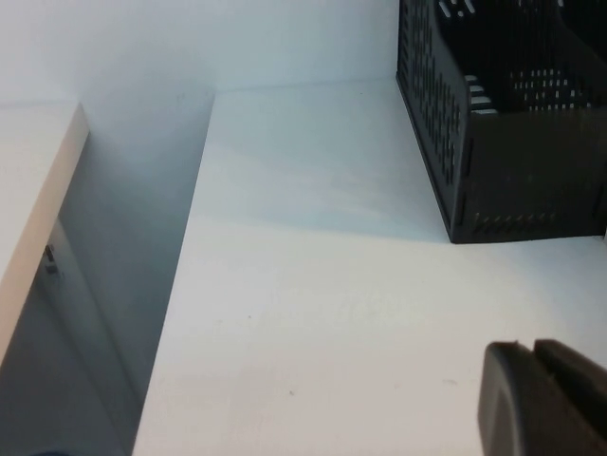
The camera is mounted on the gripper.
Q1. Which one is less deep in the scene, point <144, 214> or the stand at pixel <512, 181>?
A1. The stand at pixel <512, 181>

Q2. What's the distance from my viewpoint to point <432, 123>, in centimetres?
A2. 45.8 centimetres

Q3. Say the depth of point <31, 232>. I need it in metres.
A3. 0.464 metres

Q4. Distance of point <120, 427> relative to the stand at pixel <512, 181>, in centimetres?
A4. 69.7 centimetres

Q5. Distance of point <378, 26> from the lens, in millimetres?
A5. 583 millimetres

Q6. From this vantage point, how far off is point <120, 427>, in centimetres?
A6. 84.9 centimetres

